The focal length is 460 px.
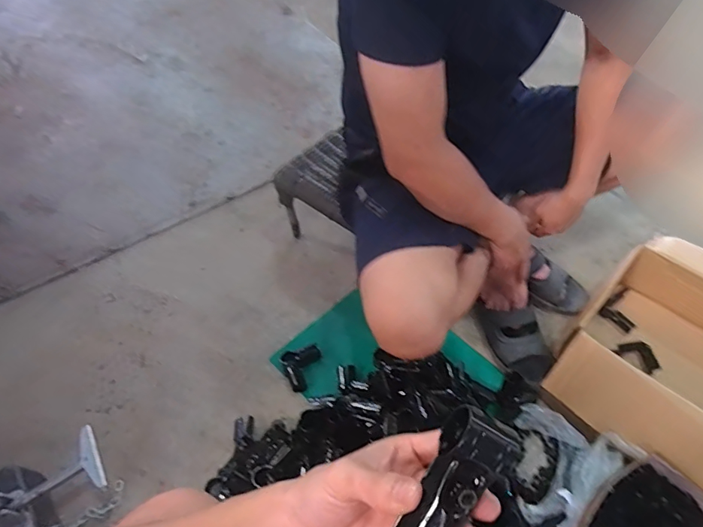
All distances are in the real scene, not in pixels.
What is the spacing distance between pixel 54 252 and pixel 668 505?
4.326 ft

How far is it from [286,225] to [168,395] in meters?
0.476

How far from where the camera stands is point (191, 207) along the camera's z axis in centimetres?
120.4

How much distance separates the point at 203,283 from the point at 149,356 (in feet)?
0.659

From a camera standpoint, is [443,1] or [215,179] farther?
[215,179]

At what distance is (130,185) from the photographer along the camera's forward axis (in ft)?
4.077

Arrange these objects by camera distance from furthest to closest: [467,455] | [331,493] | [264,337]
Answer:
1. [264,337]
2. [331,493]
3. [467,455]

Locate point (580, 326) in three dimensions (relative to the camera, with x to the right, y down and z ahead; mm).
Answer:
(414, 115, 817)

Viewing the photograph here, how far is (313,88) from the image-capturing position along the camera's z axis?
1.536m

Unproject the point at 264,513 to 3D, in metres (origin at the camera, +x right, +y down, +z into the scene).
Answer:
(-0.060, 0.173, 0.317)

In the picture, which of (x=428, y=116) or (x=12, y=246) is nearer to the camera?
(x=428, y=116)

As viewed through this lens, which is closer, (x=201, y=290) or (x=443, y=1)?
(x=443, y=1)

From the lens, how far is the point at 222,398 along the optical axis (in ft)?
2.953

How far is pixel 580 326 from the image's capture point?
2.679 feet

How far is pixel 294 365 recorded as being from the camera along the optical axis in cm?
90.4

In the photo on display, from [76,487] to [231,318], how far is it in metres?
0.400

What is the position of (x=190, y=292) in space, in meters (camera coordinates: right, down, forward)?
(-0.358, 0.065, 1.046)

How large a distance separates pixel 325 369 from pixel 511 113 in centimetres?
61.4

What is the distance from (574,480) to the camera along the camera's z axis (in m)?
0.738

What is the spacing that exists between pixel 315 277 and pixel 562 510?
25.65 inches

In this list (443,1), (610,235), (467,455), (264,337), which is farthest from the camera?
(610,235)

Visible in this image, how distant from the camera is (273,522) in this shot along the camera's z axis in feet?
1.024

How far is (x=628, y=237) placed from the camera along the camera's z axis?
3.618 feet
